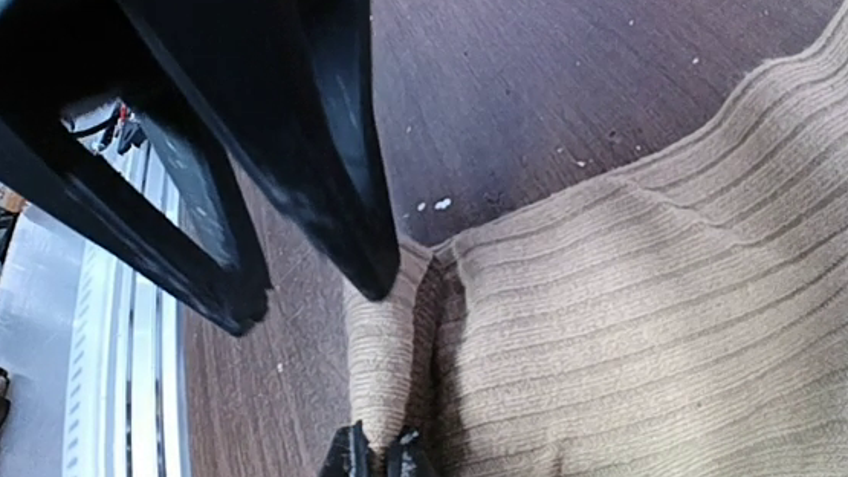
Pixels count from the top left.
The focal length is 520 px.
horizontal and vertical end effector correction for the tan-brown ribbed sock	4.1 cm right, then 2.4 cm up
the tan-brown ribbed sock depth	8.0 cm
